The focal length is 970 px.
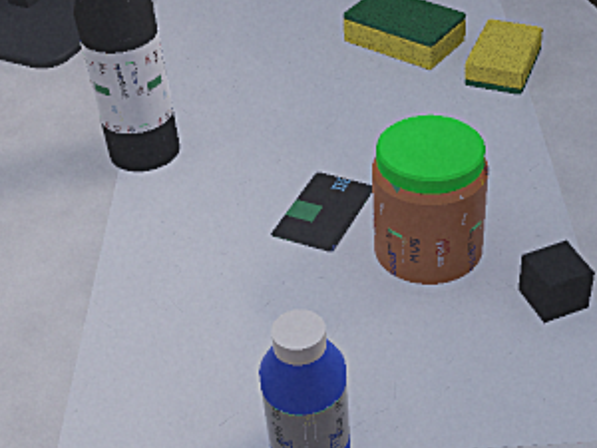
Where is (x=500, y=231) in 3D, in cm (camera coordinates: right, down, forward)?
(15.8, 0.6, 74.6)

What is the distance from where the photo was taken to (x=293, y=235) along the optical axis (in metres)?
0.758

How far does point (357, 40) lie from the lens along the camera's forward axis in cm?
96.0

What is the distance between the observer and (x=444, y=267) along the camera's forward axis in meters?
0.689

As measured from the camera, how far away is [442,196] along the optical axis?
650mm

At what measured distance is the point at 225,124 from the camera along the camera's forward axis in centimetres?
87.9

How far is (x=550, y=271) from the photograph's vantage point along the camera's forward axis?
25.86 inches

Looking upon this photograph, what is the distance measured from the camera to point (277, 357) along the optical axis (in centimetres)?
54.1

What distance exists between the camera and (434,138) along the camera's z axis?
0.673m

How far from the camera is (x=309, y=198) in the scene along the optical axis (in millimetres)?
792
